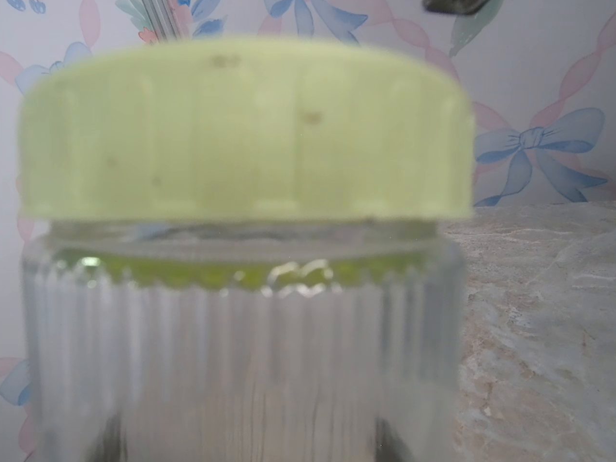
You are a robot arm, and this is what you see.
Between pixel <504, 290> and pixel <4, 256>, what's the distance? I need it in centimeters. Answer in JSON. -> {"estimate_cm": 64.8}
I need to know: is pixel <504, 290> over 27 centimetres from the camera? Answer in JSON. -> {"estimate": true}
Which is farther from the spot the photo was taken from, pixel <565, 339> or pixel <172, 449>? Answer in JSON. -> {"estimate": "pixel <565, 339>"}
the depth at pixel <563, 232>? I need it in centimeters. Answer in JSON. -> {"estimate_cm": 49.5}
